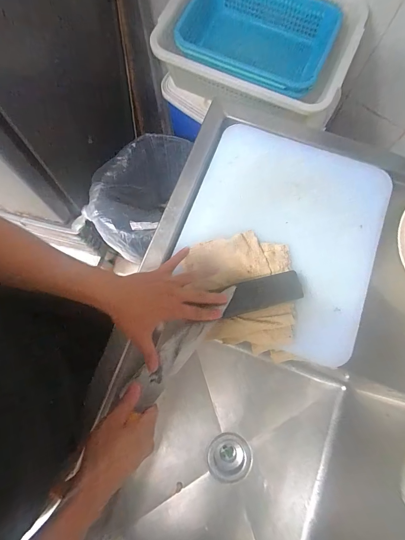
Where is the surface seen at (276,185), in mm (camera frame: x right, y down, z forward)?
(140, -161, 554)

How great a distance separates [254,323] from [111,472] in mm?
288

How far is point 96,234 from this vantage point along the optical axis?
1.061m

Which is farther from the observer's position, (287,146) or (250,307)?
(287,146)

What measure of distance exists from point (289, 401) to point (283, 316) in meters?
0.467

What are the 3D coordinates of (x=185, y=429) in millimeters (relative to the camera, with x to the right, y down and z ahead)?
(-47, 447, 814)

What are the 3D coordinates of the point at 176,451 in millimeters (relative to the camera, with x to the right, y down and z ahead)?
(-71, 498, 799)

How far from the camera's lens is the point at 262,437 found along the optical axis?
0.822 meters

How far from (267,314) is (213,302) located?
0.318 feet

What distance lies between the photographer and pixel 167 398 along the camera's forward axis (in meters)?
0.804

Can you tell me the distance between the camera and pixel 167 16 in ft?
2.169

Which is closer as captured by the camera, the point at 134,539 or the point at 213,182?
the point at 213,182

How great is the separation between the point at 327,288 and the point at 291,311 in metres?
0.081

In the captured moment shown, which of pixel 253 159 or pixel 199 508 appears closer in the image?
pixel 253 159

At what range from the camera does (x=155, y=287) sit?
426 millimetres

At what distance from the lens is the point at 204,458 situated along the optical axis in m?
0.812

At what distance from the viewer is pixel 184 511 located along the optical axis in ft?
2.550

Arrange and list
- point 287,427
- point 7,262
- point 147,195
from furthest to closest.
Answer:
point 147,195 > point 287,427 > point 7,262

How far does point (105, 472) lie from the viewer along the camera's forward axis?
0.366 meters

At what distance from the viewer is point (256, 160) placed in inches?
22.03

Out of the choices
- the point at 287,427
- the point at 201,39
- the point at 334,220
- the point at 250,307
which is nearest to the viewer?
the point at 250,307

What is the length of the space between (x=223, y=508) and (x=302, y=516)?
0.668ft

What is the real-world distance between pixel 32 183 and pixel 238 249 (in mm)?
627
